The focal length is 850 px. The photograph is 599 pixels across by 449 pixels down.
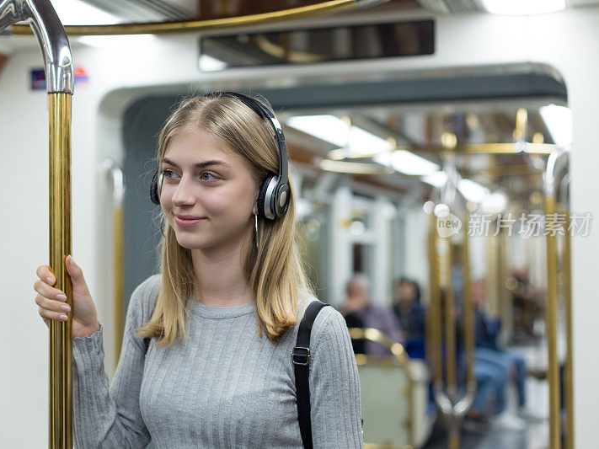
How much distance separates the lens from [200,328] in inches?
63.7

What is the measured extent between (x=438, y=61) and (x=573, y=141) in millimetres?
524

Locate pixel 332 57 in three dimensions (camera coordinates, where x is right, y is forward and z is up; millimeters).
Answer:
(118, 3059, 598)

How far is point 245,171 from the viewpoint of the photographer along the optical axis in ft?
5.05

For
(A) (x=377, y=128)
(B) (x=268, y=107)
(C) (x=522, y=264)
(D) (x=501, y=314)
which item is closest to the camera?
(B) (x=268, y=107)

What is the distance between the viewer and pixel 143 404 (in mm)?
1591

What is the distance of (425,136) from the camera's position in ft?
24.4

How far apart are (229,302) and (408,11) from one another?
168 centimetres

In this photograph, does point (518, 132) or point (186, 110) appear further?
point (518, 132)

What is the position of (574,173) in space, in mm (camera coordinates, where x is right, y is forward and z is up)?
(903, 2817, 166)

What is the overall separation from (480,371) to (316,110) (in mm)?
4724

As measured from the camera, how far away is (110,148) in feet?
11.1

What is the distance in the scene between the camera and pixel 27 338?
3258 millimetres

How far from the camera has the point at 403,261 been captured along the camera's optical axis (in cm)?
1195

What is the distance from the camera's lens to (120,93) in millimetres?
3296

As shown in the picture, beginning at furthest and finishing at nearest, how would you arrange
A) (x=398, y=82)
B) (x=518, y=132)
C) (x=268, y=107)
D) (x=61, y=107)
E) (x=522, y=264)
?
(x=522, y=264) > (x=518, y=132) > (x=398, y=82) > (x=268, y=107) > (x=61, y=107)

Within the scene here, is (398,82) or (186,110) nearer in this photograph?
(186,110)

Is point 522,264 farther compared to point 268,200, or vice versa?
point 522,264

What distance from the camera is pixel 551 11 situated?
112 inches

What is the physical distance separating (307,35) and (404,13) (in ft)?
1.19

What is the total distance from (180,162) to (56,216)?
25cm

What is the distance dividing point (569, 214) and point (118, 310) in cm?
179

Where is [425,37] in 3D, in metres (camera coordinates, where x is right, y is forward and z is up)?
(0.43, 2.94, 0.64)
